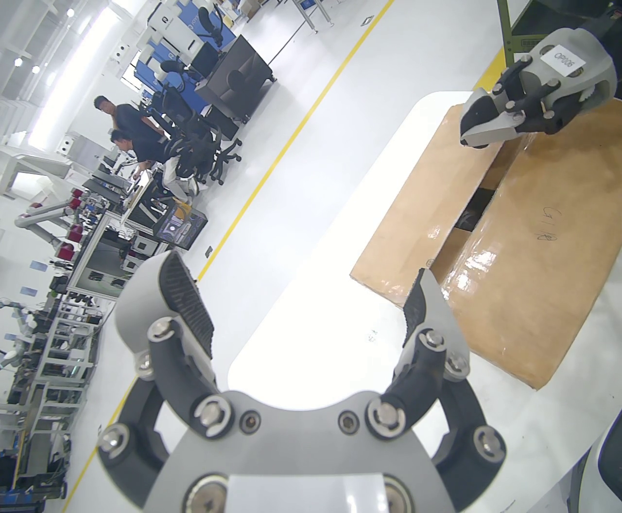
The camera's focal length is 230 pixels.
camera-to-box at <525, 273> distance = 22.2 centimetres.
pixel <205, 184> compared to pixel <411, 36>, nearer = Pixel <411, 36>.
point-to-point distance the box at <525, 273>–pixel <411, 36> = 238.4 centimetres.
